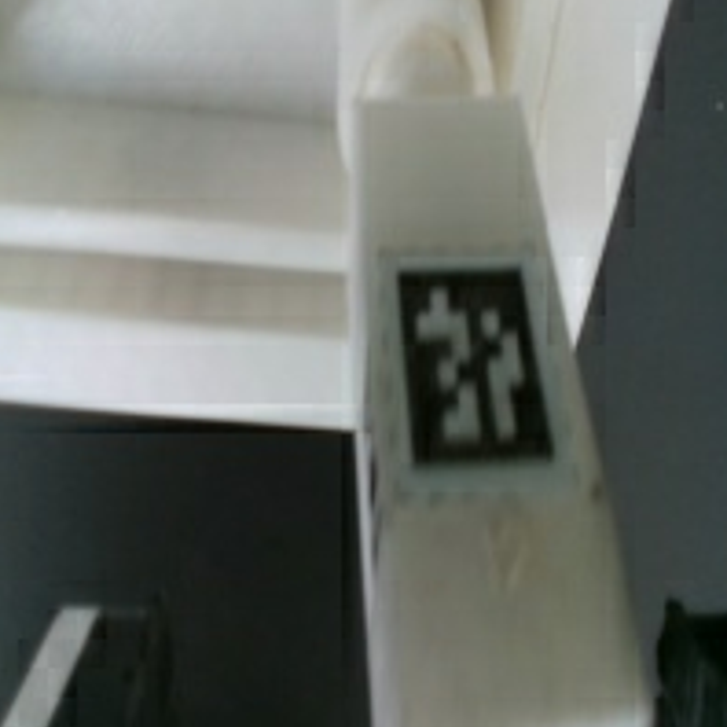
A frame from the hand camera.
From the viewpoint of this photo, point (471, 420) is 3.3 in away.
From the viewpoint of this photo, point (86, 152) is 5.7 in away.
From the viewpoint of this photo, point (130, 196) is 5.5 in away.
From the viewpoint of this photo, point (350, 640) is 10.9 in away.
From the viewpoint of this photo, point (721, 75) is 6.1 in away.
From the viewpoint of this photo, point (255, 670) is 11.4 in away.
